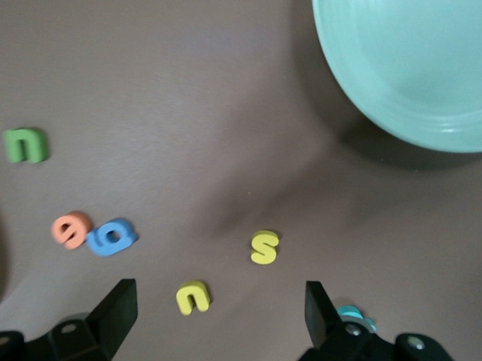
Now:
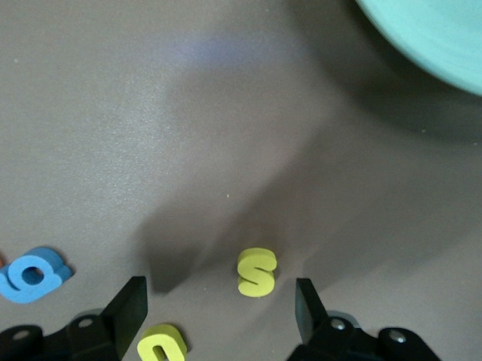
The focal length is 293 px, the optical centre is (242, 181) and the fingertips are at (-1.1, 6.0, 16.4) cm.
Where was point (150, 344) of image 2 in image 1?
[185, 293]
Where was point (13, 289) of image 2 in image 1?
[98, 245]
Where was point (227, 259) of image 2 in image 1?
[244, 236]
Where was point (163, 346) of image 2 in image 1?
[194, 295]
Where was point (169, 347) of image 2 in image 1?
[198, 296]
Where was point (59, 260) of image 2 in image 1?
[130, 228]
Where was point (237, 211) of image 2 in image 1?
[254, 204]
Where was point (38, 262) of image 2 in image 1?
[117, 228]
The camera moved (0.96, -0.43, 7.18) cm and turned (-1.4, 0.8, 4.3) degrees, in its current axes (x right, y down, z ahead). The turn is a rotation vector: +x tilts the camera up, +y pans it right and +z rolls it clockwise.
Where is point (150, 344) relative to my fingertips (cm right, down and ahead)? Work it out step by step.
Same point in image 1: (185, 293)
Lens distortion: small
Without the rotation = (185, 293) rotated by (1.4, -0.8, -4.3) degrees = (190, 289)
Shift in y = 289 - 344 = -55 px
Pixels from centre = 289 - 181 = 108 px
Depth = (focal length * move down - pixels from centre * move ahead) / shift = (293 * (-0.43) - 108 * 7.18) / (-55) = (-125.99 - 775.44) / (-55) = -901.43 / (-55) = 16.4 cm
Right of the camera: about -5.3 cm
Down from the camera: about 9.3 cm
Offset = (right, down, depth) - fingertips = (-5.3, 9.3, 16.4) - (-1.1, 6.0, 16.4) = (-4.2, 3.3, 0.0) cm
If I closed now, would that point be between the fingertips? no
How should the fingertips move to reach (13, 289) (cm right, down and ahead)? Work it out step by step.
Same point in image 1: (98, 245)
Lens distortion: small
Without the rotation = (98, 245) rotated by (1.4, -0.8, -4.3) degrees = (99, 249)
Shift in x = 99 - 13 = 86 px
Pixels from centre = 99 - 242 = -143 px
Depth = (focal length * move right - pixels from centre * move ahead) / shift = (293 * 0.96 - (-143) * 7.18) / 86 = (281.28 - (-1026.74)) / 86 = 1308.02 / 86 = 15.2 cm
Right of the camera: about -12.1 cm
Down from the camera: about 5.7 cm
Offset = (right, down, depth) - fingertips = (-12.1, 5.7, 15.2) - (-1.1, 6.0, 16.4) = (-11.0, -0.3, -1.2) cm
If I closed now, would that point be between the fingertips? no
